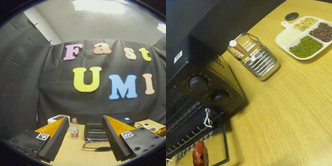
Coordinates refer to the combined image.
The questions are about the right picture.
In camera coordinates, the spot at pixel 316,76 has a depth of 0.30 m.
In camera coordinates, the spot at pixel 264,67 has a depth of 0.37 m.
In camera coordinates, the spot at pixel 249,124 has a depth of 0.33 m.
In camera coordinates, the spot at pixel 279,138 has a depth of 0.26 m.
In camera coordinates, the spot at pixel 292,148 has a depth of 0.23 m.
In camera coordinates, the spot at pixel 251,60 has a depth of 0.36 m.
